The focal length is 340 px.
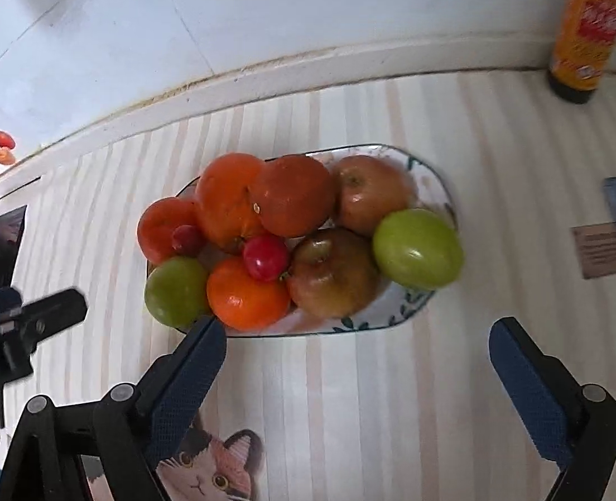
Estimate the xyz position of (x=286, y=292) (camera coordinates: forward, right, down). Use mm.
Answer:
(242, -15, 30)

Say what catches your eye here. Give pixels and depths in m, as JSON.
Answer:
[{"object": "patterned plate", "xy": [418, 172], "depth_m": 0.267}, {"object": "sauce bottle", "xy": [591, 18], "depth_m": 0.173}]

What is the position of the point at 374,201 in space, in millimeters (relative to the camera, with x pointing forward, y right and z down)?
(229, 45, -33)

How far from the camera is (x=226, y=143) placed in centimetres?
37.2

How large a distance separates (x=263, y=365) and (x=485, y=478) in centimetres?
20.0

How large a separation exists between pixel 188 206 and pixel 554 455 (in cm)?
29.9

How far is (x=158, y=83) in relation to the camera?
1.191ft

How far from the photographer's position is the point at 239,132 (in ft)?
1.221

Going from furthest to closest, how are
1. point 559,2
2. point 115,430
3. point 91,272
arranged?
point 91,272 > point 559,2 > point 115,430

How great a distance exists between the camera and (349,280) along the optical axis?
0.717 feet

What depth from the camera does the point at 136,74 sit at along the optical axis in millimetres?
345

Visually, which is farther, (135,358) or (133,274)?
(133,274)

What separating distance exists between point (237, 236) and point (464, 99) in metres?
0.264

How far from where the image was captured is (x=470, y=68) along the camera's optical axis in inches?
12.70

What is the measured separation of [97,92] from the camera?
1.191ft

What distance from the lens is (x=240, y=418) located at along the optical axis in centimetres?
26.5

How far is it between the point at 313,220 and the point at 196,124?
0.885ft

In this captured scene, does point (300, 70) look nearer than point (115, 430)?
No
